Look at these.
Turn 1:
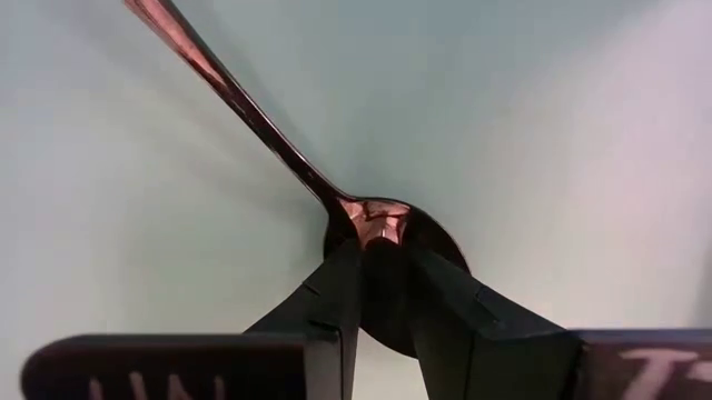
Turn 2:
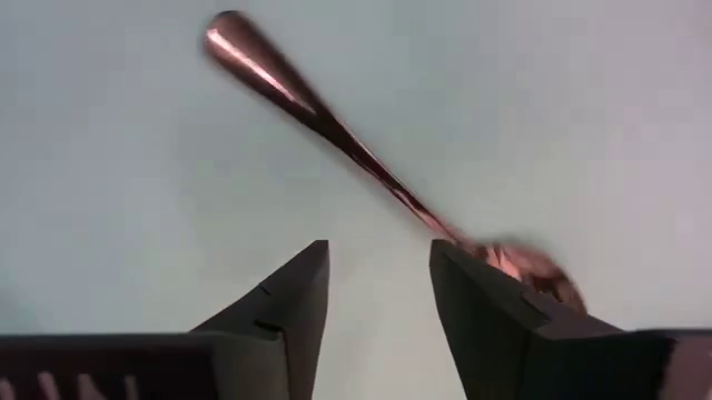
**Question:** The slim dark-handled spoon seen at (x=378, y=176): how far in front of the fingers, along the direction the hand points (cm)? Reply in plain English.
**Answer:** The slim dark-handled spoon seen at (x=378, y=176) is 3.0 centimetres ahead.

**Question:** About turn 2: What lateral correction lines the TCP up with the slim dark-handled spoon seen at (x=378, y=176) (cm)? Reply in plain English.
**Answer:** Roughly 0.2 centimetres left.

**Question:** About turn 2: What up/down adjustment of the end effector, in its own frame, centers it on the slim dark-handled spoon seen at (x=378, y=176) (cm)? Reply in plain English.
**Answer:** The slim dark-handled spoon seen at (x=378, y=176) is 1.7 centimetres up.

